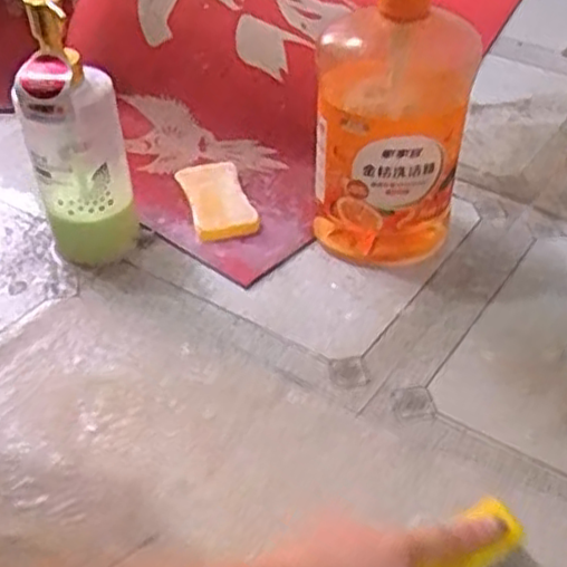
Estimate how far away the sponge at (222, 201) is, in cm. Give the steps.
Opposite edges: (204, 164), (233, 238)
Actual span ~ 7.3 cm
Span in the image = sqrt((233 - 204)**2 + (238 - 164)**2) = 79 px
Focal length ~ 770 px
Distance = focal length * actual span / span in the image = 770 * 7.3 / 79 = 71.2 cm
